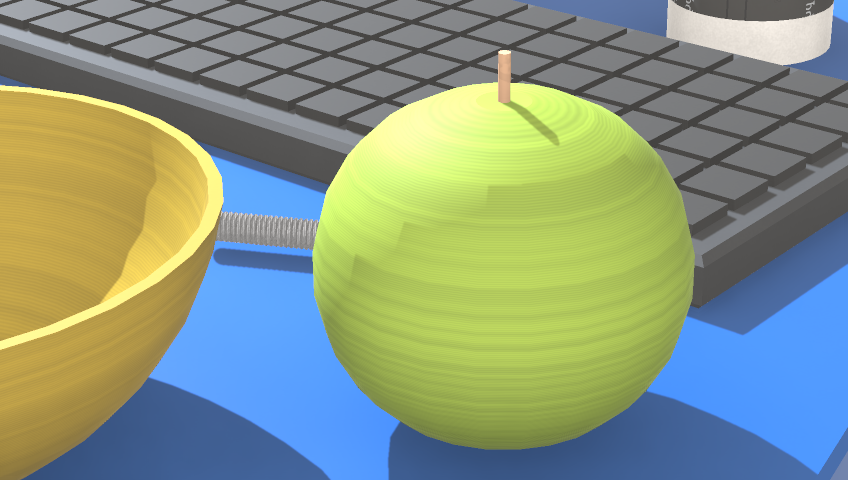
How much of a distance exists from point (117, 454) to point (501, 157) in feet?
0.343

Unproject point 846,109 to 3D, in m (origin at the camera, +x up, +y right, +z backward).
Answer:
(0.036, 0.116, -0.536)

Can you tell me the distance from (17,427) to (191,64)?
237mm

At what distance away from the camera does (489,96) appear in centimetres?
39.1

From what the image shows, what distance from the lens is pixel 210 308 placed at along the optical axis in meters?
0.467

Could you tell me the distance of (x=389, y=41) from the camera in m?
0.591

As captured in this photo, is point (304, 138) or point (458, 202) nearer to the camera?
point (458, 202)

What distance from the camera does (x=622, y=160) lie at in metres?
0.380

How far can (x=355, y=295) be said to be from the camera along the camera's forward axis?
379 mm

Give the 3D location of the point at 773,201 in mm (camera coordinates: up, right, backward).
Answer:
(10, 87, -487)

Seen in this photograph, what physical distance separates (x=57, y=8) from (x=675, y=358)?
269 mm

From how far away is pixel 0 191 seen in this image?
0.455 meters

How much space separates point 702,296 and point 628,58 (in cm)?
13.2

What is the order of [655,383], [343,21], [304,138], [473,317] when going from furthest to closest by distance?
[343,21] → [304,138] → [655,383] → [473,317]

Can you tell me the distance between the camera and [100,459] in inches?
15.93

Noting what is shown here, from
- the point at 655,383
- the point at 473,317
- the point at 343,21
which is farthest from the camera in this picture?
the point at 343,21

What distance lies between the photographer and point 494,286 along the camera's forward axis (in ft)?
1.198

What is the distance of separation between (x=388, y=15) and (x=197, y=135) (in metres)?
0.087

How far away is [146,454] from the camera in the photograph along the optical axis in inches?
16.00

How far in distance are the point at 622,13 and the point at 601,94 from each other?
12.5 cm

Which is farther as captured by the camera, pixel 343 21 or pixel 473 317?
pixel 343 21

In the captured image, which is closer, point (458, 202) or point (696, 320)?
point (458, 202)

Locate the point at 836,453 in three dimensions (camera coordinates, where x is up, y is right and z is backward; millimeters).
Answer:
(-44, 86, -406)
